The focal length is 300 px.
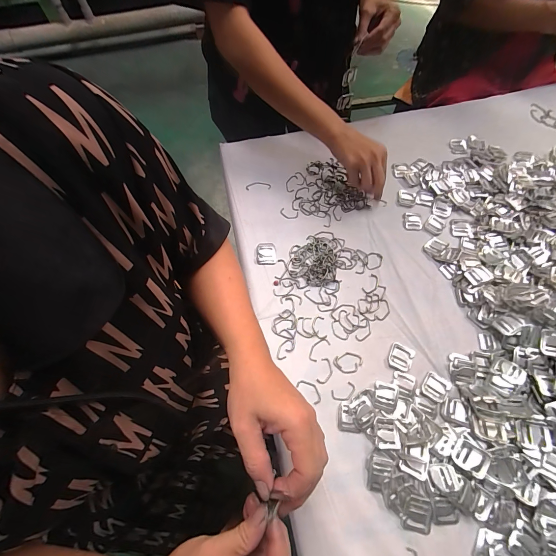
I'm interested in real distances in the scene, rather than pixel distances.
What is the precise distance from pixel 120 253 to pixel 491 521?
46.9cm

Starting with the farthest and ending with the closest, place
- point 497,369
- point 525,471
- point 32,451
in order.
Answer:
1. point 497,369
2. point 525,471
3. point 32,451

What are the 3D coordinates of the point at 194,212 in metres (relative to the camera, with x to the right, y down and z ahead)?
(-0.086, -0.066, 0.303)

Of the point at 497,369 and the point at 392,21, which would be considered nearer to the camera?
the point at 497,369

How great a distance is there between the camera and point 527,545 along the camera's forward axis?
31.4cm

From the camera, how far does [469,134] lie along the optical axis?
0.618 metres

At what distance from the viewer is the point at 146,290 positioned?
0.788 ft

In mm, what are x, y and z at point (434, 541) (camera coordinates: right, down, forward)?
(171, 287, 324)

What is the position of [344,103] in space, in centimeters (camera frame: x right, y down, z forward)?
(14.3, -37.4, 63.7)

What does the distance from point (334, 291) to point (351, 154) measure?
217 millimetres

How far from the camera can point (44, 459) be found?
213 millimetres

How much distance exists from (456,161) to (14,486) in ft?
2.436

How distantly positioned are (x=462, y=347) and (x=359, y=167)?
31.0 centimetres

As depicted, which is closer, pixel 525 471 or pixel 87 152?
pixel 87 152

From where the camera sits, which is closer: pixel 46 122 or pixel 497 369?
pixel 46 122

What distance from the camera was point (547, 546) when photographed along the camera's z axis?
31.1 centimetres

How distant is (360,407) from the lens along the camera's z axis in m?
0.378

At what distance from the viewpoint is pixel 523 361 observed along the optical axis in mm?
392

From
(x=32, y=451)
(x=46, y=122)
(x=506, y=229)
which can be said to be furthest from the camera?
(x=506, y=229)

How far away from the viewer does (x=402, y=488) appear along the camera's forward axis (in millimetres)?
339

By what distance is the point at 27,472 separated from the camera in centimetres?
19.8

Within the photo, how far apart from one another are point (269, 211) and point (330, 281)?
0.173m

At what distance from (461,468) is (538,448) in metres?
0.089
